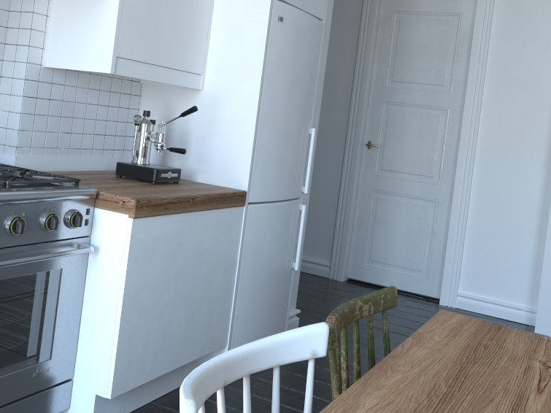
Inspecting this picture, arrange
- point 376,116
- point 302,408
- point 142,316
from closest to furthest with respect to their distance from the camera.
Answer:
point 142,316 < point 302,408 < point 376,116

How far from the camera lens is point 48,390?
2.45 m

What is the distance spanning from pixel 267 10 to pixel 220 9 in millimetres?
268

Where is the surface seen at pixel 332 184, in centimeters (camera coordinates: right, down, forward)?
(47, -18, 530)

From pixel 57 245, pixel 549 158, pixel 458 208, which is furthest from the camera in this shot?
pixel 458 208

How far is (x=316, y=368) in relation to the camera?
339 centimetres

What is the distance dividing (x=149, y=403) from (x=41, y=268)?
2.72ft

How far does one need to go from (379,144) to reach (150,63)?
2.74 m

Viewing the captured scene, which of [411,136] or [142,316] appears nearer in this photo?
[142,316]

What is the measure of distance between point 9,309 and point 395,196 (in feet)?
11.3

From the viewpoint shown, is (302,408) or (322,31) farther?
(322,31)

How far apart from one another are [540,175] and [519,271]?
714 mm

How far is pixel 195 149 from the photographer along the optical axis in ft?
10.5

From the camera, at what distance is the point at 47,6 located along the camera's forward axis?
2.71 meters

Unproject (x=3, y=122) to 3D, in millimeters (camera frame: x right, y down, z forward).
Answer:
(-1150, -357, 2767)

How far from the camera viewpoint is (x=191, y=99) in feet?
10.5

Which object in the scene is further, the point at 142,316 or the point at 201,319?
the point at 201,319

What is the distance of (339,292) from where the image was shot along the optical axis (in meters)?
4.93

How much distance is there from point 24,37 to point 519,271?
11.9 ft

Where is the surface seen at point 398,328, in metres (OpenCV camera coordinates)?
(0.79, 0.78, 4.20)

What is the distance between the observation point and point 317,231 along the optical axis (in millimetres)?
5395

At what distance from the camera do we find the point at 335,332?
4.56 feet

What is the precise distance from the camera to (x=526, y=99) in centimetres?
453
